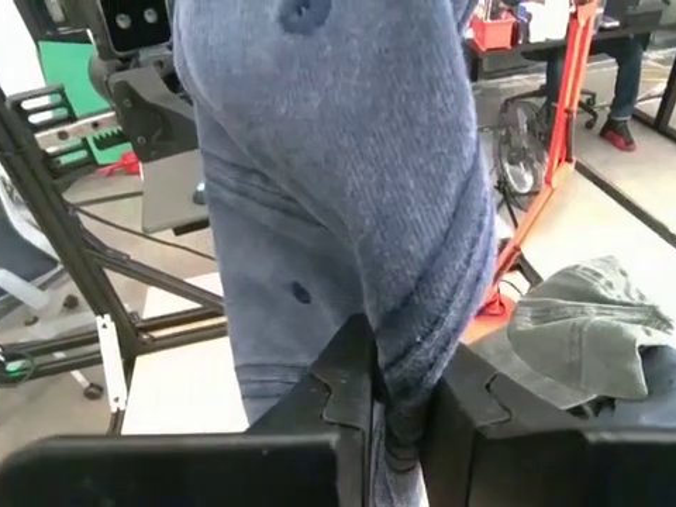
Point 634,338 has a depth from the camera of 34.1cm.
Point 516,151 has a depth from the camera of 220.5cm.
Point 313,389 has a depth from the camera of 6.9cm.
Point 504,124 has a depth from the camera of 230.1cm.
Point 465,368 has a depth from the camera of 7.5cm.
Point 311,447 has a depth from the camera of 3.5cm.
